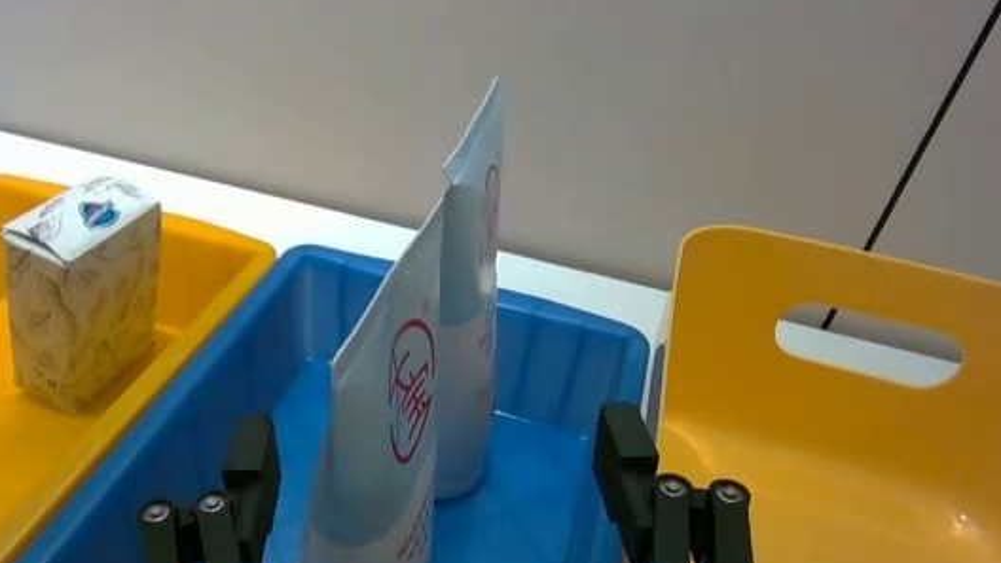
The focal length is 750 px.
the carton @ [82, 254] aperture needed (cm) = 6.3
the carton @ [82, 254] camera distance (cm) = 27.7
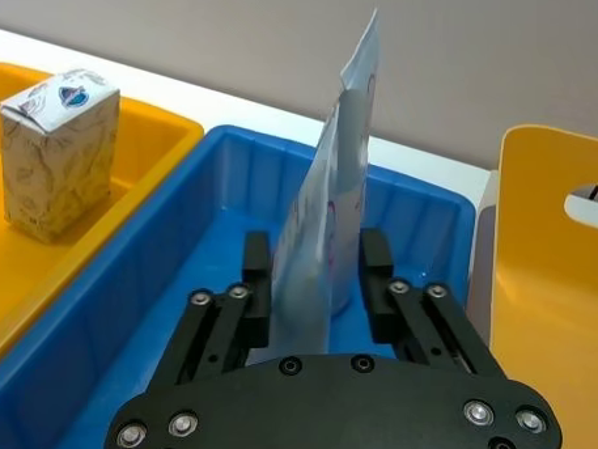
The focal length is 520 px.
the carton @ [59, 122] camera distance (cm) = 25.2
